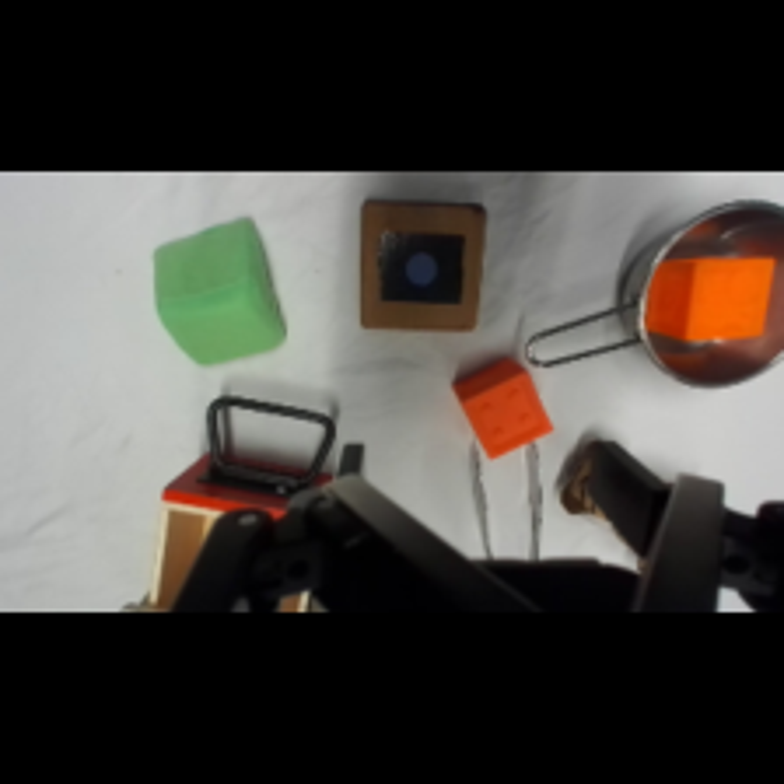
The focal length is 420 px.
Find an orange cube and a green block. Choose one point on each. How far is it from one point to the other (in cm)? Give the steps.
Orange cube: at (502, 404), depth ≈ 33.3 cm
Green block: at (215, 299), depth ≈ 30.9 cm
Difference across the image ≈ 22.9 cm
Depth difference = 33.3 - 30.9 = 2.4 cm
Total distance = √(difference across the image² + depth difference²) = √(22.9² + 2.4²) = 23.0 cm
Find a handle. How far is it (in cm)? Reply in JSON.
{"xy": [617, 313], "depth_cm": 34.7}
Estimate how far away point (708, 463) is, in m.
0.407
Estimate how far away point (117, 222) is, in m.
0.336
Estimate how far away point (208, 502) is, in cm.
31.0
